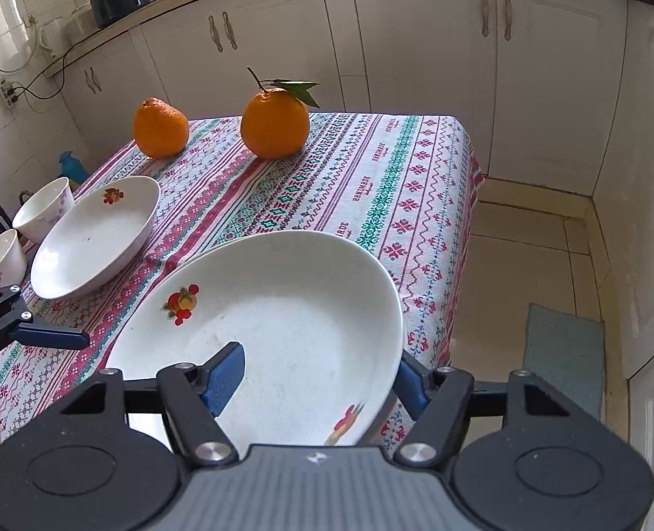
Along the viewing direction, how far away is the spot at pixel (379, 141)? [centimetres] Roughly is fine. 39 cm
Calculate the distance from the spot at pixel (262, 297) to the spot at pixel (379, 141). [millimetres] 264 mm
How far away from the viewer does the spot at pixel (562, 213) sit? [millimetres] 983 mm
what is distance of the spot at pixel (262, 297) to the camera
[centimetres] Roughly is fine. 21 cm
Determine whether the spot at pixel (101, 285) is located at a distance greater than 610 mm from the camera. No
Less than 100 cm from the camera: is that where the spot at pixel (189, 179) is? Yes
